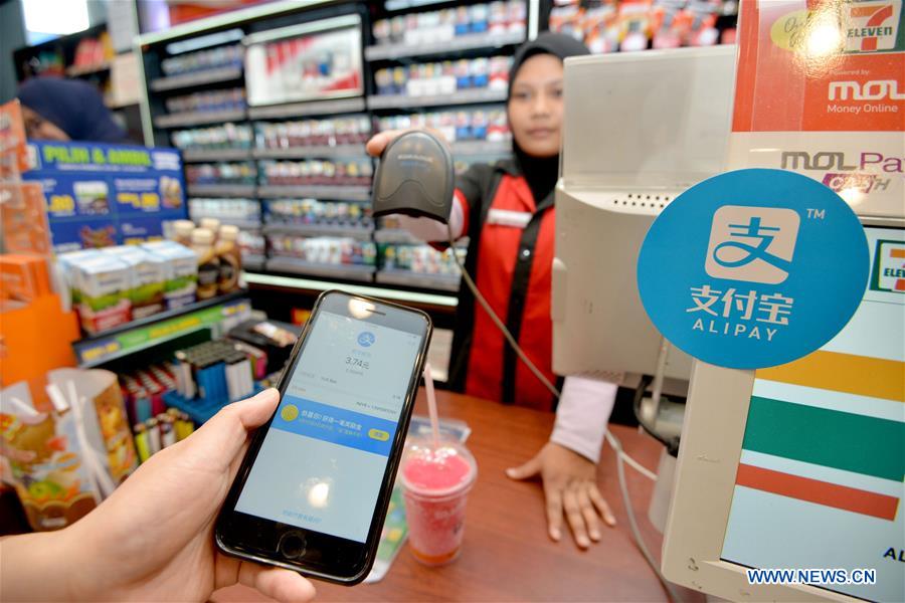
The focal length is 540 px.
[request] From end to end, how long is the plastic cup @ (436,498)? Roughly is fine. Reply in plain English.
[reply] I'd say 11 centimetres.
